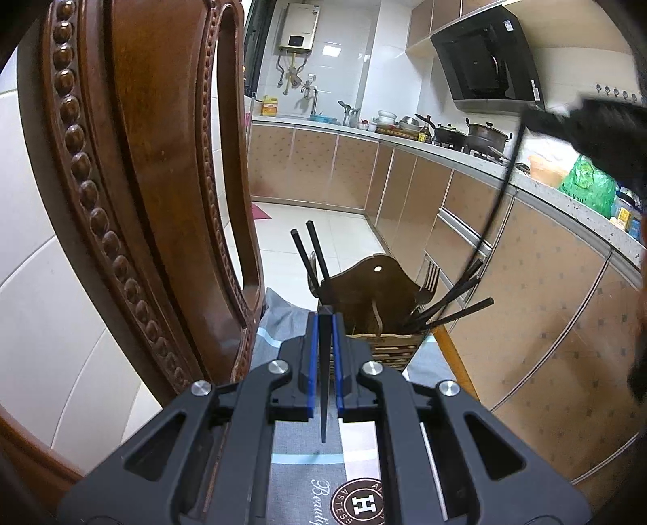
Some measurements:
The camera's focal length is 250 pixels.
**which of the spot at column 182, row 364 and the spot at column 382, row 89 does the camera see from farther away**
The spot at column 382, row 89

**Is the spot at column 317, row 129 in front of the spot at column 497, row 94, as seen from the camera?**
Nope

**How far away from the viewer does the spot at column 268, row 111 sit in centimetres?**
216 centimetres

**How far away does the spot at column 327, row 100 sit from the point where this was shot in centimetres?**
214 centimetres

